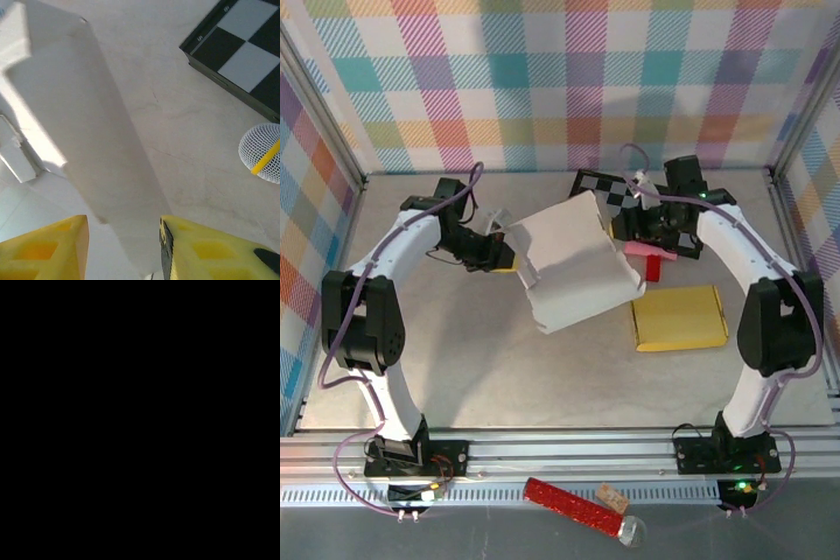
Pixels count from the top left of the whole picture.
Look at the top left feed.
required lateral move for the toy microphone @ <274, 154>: right
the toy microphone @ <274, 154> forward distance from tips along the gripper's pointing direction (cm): 10
